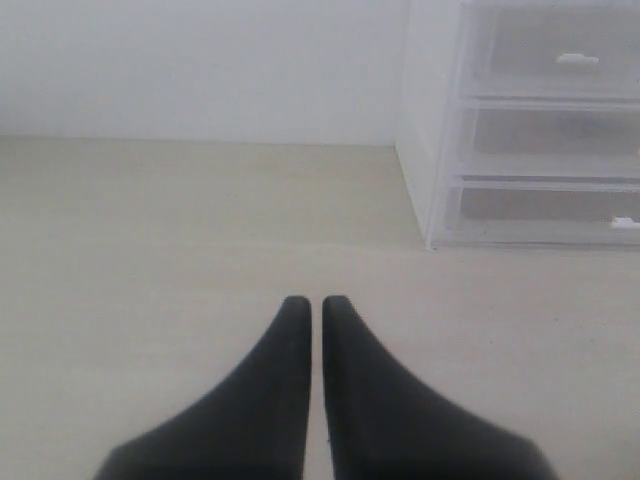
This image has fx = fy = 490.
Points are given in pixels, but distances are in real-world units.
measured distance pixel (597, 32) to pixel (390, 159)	30.8 centimeters
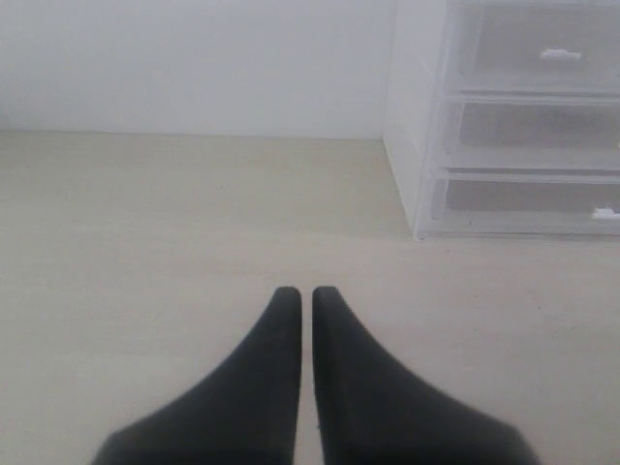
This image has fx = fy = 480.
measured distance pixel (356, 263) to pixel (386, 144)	26.1 centimeters
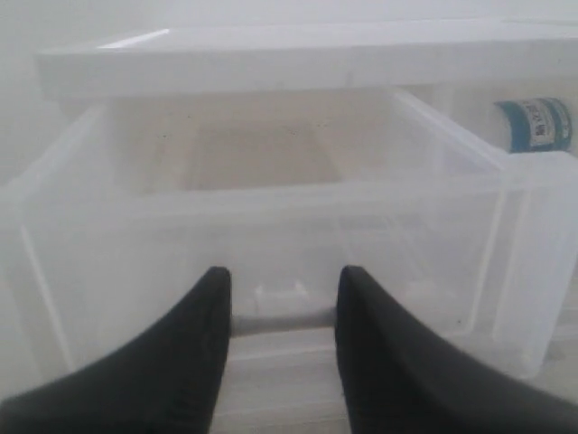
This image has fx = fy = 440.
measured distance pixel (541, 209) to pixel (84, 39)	39.0 centimeters
